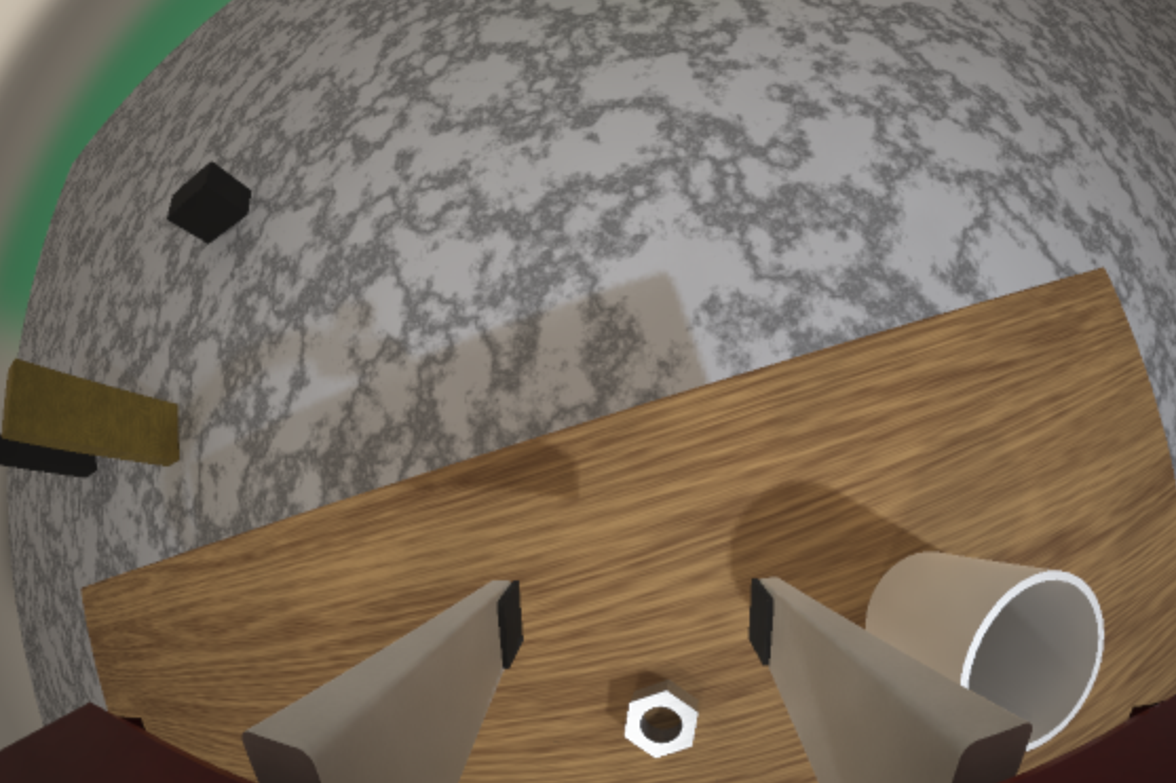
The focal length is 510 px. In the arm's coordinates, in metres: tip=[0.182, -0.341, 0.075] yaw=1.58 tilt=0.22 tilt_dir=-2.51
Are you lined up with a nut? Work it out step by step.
Nut: at (659, 735)
Going straight down, the gripper lands at: (665, 565)
Gap right in the picture ≈ -0.003 m
Gap up in the picture ≈ -0.086 m
Picture right, in the arm's axes = (cos(yaw), sin(yaw)) = (cos(1.58), sin(1.58)) = (-0.009, 1.000)
Picture up, in the arm's axes = (-sin(yaw), cos(yaw)) = (-1.000, -0.009)
Move = gap right * picture right + gap up * picture up = -0.003 * (-0.009, 1.000) + (-0.086) * (-1.000, -0.009) = (0.086, -0.002) m
Goal = tip + move = (0.182, -0.341) + (0.086, -0.002) = (0.268, -0.343) m
Length of the move = sqrt(0.086^2 + (-0.002)^2) = 0.086 m
Lined up (within 0.02 m)? 0.086 >= 0.02, so no
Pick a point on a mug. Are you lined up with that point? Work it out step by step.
Mug: at (1020, 644)
Going straight down, the gripper lands at: (665, 565)
Gap right in the picture ≈ 0.161 m
Gap up in the picture ≈ -0.042 m
Picture right, in the arm's axes = (cos(yaw), sin(yaw)) = (cos(1.58), sin(1.58)) = (-0.009, 1.000)
Picture up, in the arm's axes = (-sin(yaw), cos(yaw)) = (-1.000, -0.009)
Move = gap right * picture right + gap up * picture up = 0.161 * (-0.009, 1.000) + (-0.042) * (-1.000, -0.009) = (0.041, 0.161) m
Goal = tip + move = (0.182, -0.341) + (0.041, 0.161) = (0.223, -0.180) m
Length of the move = sqrt(0.041^2 + 0.161^2) = 0.166 m
Lined up (within 0.02 m)? 0.166 >= 0.02, so no
